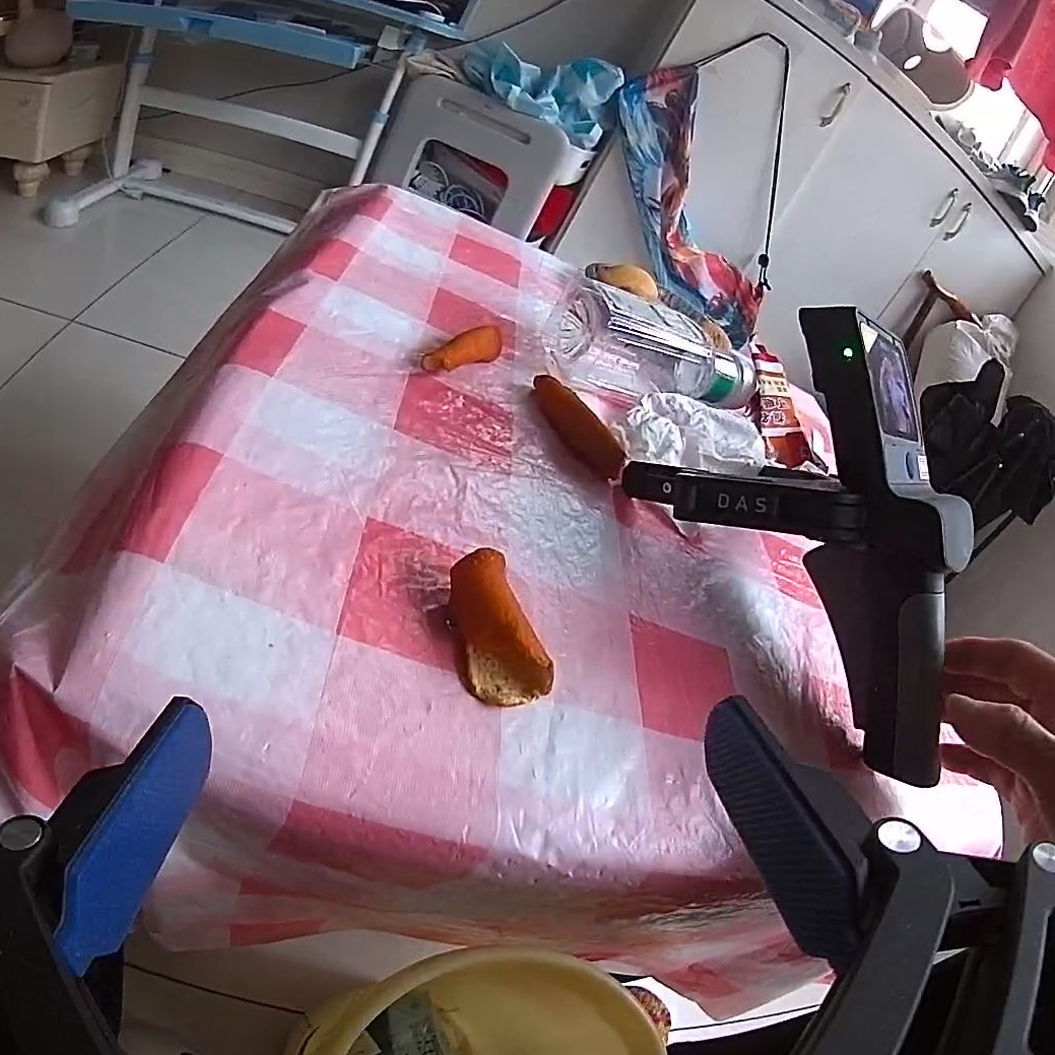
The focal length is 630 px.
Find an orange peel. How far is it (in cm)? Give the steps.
Pixel: (499, 640)
Edge pixels: (457, 561), (523, 705)
Apparent span = sqrt((523 - 457)**2 + (705 - 561)**2) = 158 px
Real span ~ 5.2 cm
Depth = focal length * real span / apparent span = 630 * 5.2 / 158 = 20.7 cm
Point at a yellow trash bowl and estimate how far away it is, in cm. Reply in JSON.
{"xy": [589, 1016], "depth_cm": 30.3}
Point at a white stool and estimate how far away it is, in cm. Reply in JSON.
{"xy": [479, 165], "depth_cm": 109.7}
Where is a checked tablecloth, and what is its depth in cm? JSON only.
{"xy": [295, 519], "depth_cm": 20.9}
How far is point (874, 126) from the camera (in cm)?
91.0
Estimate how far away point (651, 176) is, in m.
1.06
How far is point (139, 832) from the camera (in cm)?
8.0
